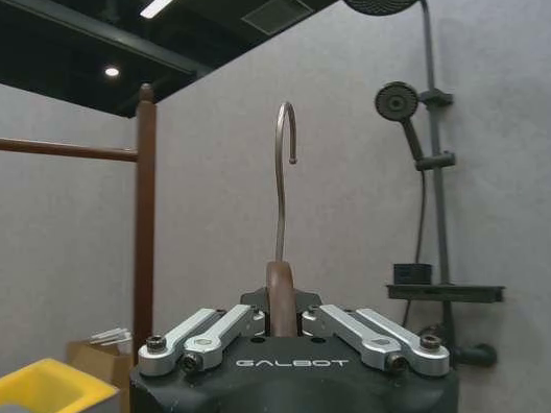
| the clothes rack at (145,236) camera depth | 30.7 inches. |
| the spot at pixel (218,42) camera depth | 182.0 inches. |
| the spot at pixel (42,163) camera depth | 80.7 inches. |
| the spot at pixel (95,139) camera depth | 89.2 inches. |
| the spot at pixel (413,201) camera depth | 50.0 inches. |
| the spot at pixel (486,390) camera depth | 42.3 inches. |
